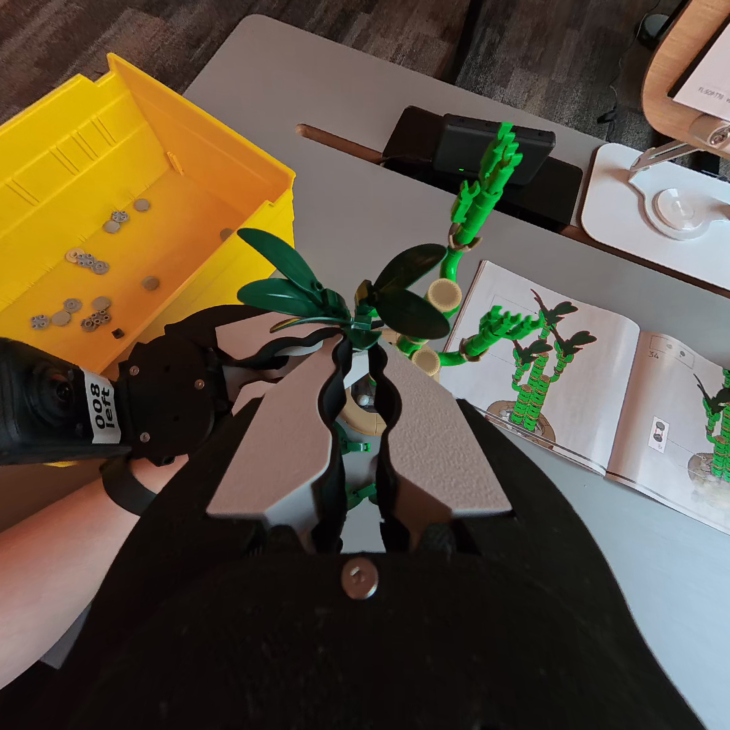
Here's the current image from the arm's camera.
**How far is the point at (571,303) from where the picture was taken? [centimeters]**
36cm.

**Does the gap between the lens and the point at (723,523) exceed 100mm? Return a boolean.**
True

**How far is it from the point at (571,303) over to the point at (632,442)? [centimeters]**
16cm.

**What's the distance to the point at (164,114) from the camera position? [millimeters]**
295mm.

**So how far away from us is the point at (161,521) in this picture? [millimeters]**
63mm.

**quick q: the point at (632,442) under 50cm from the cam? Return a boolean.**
True

